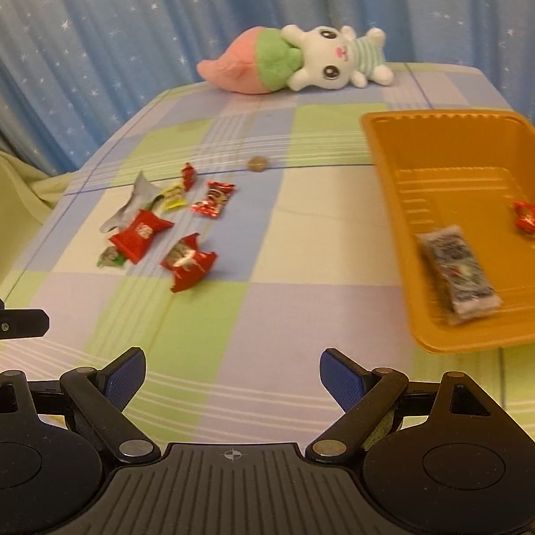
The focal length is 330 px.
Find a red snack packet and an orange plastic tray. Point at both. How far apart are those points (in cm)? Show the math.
Red snack packet: pixel (134, 242), depth ≈ 36.4 cm
Orange plastic tray: pixel (447, 167), depth ≈ 30.5 cm
Difference in the image plane ≈ 36.6 cm
Depth difference = 36.4 − 30.5 = 5.9 cm
Total distance = √(difference in the image plane² + depth difference²) = √(36.6² + 5.9²) = 37.1 cm
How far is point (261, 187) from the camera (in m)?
0.381
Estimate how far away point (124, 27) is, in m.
0.687
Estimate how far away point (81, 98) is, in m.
0.936
